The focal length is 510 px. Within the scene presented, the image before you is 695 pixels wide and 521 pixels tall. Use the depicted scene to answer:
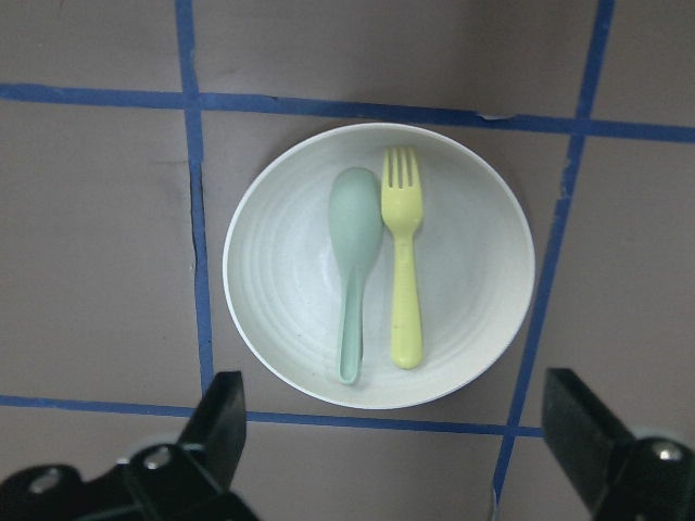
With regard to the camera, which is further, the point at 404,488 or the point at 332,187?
the point at 404,488

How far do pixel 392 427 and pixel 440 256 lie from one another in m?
0.151

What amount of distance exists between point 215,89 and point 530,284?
0.758ft

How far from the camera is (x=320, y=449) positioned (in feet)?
1.365

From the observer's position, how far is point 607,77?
11.98 inches

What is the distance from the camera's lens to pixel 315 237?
340 mm

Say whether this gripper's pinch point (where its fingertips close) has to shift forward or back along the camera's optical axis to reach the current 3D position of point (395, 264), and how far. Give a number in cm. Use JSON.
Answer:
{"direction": "forward", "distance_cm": 18.2}

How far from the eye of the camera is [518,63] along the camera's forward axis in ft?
0.989

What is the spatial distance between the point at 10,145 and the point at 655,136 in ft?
1.333

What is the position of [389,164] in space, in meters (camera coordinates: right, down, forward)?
(0.020, -0.059, 0.315)

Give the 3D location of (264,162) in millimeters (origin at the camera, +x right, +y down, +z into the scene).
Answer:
(-59, -62, 324)

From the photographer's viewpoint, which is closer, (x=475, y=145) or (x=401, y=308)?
(x=475, y=145)

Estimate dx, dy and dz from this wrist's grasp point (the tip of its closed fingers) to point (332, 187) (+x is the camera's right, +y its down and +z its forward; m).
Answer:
(-0.026, -0.084, 0.163)

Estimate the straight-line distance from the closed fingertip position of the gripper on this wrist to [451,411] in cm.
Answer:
26.4

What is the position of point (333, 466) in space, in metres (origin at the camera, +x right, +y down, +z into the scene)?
(-0.019, 0.173, 0.423)

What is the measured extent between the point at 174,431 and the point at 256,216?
20.7 cm

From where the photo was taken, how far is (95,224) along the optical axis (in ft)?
1.113

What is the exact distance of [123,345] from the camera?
1.236 feet

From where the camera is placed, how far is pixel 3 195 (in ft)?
1.089

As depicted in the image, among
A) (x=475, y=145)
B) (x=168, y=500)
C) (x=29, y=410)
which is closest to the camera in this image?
(x=168, y=500)

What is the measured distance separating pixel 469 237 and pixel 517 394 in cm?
14.0

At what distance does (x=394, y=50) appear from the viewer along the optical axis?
0.980 ft

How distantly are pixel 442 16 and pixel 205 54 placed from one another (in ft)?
0.459

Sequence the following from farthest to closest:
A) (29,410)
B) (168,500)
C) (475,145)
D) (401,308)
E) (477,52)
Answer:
(29,410) → (401,308) → (475,145) → (477,52) → (168,500)

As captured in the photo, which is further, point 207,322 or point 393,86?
point 207,322

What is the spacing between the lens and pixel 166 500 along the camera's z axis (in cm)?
8.4

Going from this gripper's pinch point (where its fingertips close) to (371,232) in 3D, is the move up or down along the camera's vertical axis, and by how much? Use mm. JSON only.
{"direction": "up", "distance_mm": 55}
